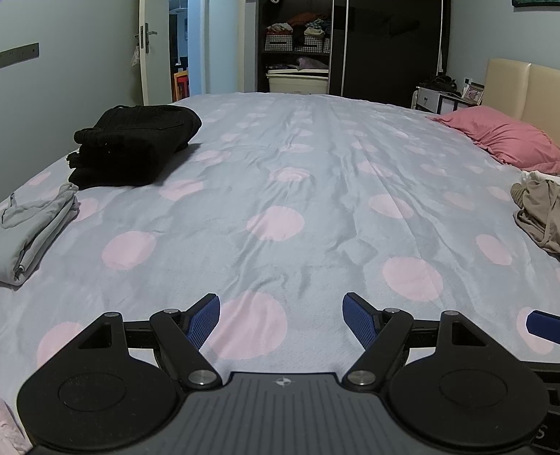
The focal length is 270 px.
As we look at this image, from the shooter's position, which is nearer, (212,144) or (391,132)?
(212,144)

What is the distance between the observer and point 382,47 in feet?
6.199

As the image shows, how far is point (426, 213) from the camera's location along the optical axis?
14.85 inches

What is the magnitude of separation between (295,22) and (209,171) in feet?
8.364

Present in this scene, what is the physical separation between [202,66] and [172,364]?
3784 millimetres

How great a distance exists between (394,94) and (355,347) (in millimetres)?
2490

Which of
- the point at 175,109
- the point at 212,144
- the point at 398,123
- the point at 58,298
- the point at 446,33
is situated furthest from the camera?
the point at 446,33

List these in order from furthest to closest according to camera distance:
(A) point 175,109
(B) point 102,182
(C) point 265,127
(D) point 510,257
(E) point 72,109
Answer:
(E) point 72,109 > (C) point 265,127 > (A) point 175,109 > (B) point 102,182 > (D) point 510,257

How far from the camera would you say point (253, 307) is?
229mm

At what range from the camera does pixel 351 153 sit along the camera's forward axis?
57.6 cm

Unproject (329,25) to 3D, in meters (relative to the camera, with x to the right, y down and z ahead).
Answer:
(0.455, -1.878, 1.991)

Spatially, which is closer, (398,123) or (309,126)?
(309,126)

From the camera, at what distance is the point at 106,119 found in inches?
18.03

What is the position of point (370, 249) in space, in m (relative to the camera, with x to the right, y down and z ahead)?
(0.104, 0.025, 0.301)

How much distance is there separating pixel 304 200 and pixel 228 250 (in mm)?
147

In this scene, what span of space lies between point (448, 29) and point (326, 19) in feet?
3.917

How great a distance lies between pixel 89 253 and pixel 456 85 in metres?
2.604

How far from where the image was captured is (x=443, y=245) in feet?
1.019

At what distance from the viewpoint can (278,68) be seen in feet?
7.473

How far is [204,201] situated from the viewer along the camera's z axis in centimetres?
37.8

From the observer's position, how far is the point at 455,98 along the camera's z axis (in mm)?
1444

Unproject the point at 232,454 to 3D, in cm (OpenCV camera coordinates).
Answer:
(-0.9, 4.1, 3.6)

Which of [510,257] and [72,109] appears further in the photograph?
[72,109]
